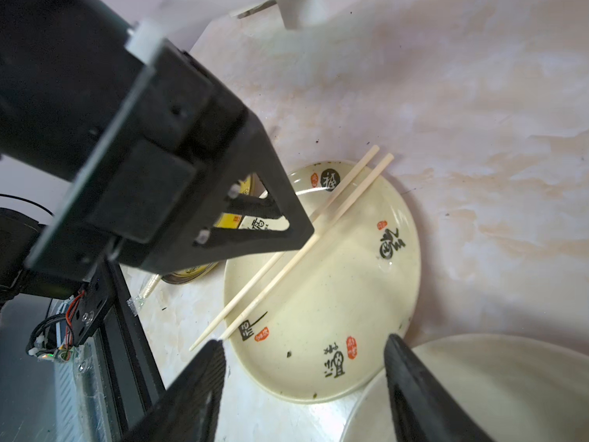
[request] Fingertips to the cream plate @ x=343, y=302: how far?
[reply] Roughly 7.9cm
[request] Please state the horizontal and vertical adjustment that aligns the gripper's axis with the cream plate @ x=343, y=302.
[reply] Right 2.5cm, down 4.1cm
